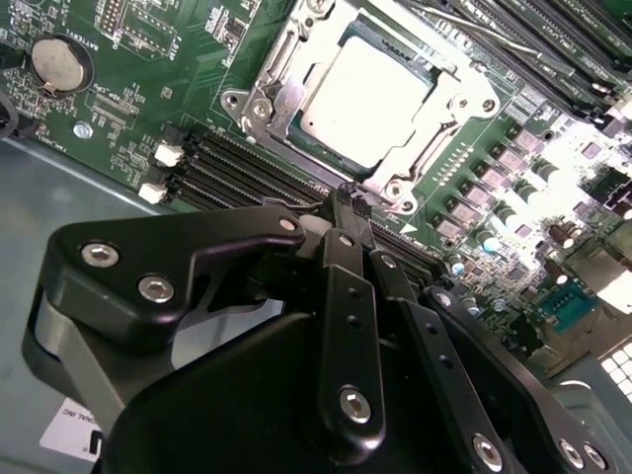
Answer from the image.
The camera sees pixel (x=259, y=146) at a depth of 18 cm.
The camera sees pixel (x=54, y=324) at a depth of 7 cm.
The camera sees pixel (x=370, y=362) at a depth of 8 cm.
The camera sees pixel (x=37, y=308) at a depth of 7 cm.
